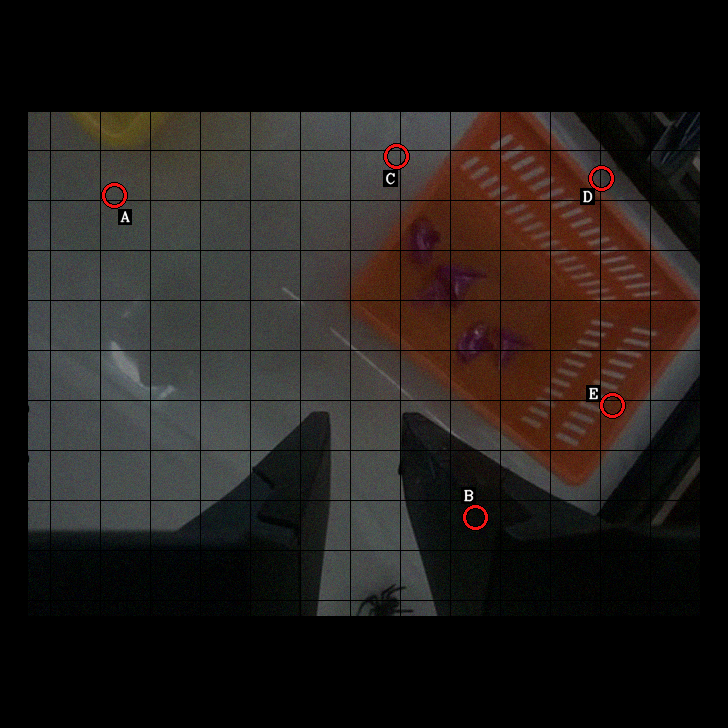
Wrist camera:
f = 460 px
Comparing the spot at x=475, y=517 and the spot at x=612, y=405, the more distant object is the spot at x=612, y=405.
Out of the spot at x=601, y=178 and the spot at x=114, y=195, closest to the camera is the spot at x=114, y=195.
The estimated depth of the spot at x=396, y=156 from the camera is 237 mm.
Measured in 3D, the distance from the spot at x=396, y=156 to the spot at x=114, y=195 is 140 mm.
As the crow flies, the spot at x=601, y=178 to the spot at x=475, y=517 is 275 mm.
